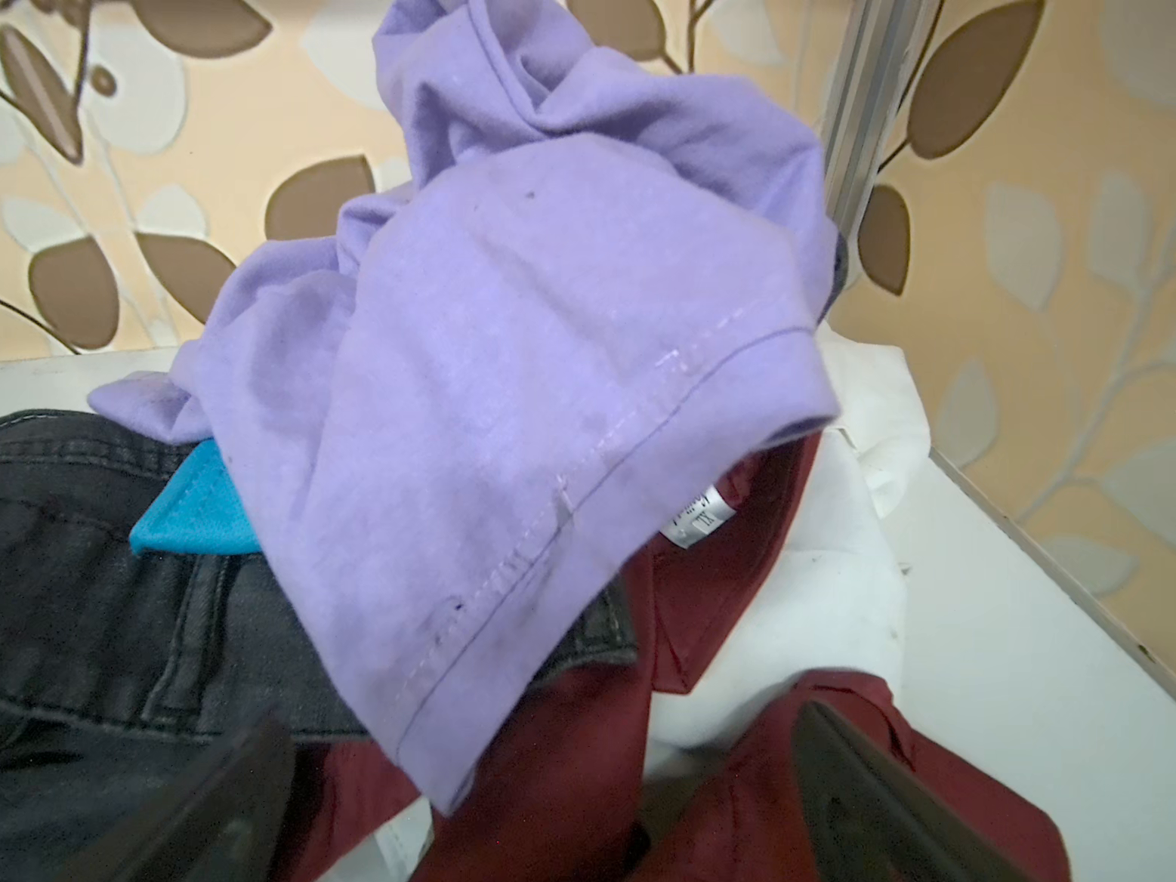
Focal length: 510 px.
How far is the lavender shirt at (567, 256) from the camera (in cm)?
13.2
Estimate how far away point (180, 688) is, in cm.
14.3
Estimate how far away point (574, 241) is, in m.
0.124
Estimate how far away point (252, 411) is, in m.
0.139
